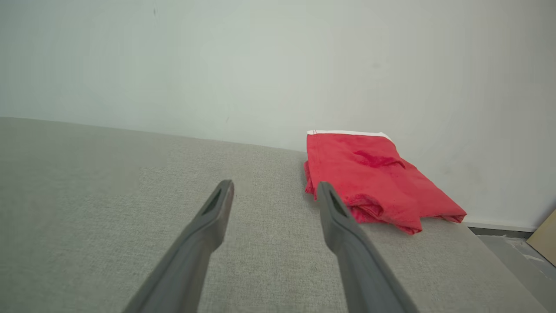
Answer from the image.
distance the surface at <355, 235> to the surface at <181, 71>: 63.1 centimeters
the surface at <403, 255> distance from viewpoint: 24.8 centimeters
line length the surface at <493, 41> to the surface at <212, 44>: 72.6 centimeters
closer one (the surface at <180, 25>, the surface at <161, 199>): The surface at <161, 199>
